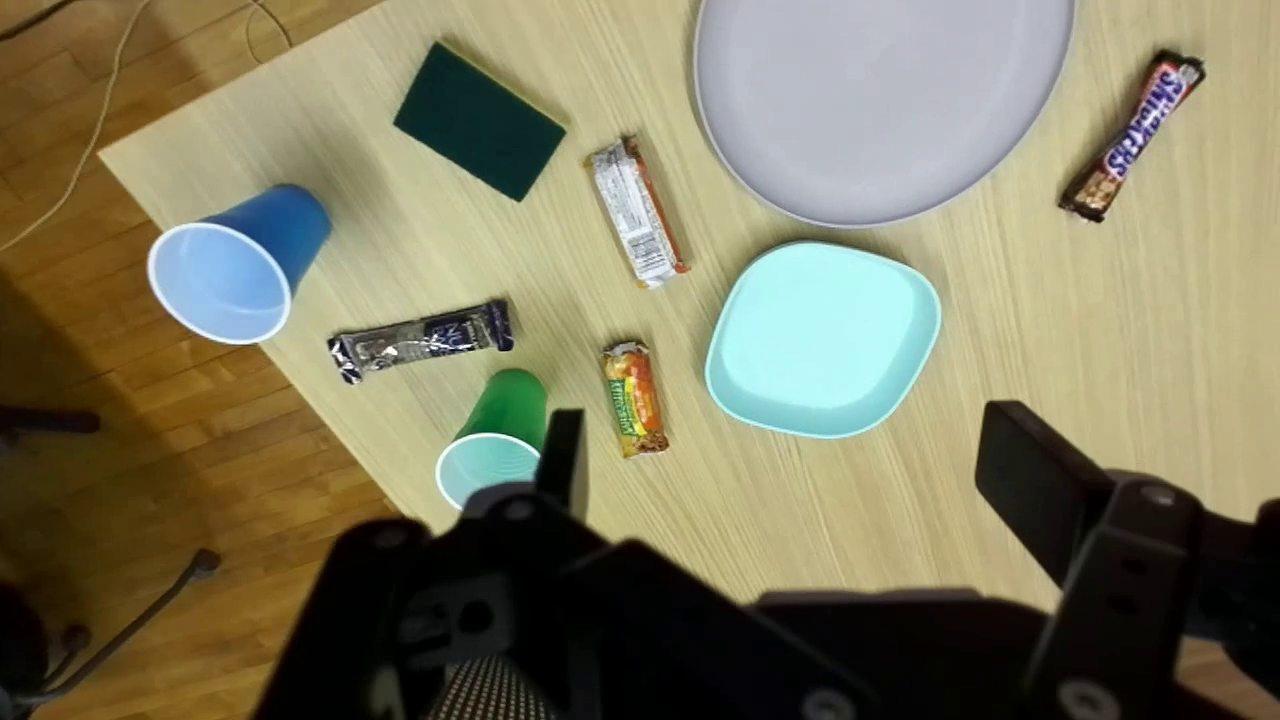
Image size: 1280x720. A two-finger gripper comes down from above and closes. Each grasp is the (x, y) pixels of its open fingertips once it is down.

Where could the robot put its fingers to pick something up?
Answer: [[605, 400], [667, 389]]

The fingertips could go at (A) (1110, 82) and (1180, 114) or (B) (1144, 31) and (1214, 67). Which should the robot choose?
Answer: A

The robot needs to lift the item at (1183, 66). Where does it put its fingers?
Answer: [[1097, 106], [1163, 129]]

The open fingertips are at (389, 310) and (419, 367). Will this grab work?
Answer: Yes

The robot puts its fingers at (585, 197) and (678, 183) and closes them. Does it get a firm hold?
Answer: Yes

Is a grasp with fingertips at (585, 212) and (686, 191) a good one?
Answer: Yes

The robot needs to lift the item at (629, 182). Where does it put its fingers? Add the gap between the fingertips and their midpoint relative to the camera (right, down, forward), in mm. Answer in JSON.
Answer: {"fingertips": [[606, 226], [676, 204]], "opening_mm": 59, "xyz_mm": [-5, -110, 589]}

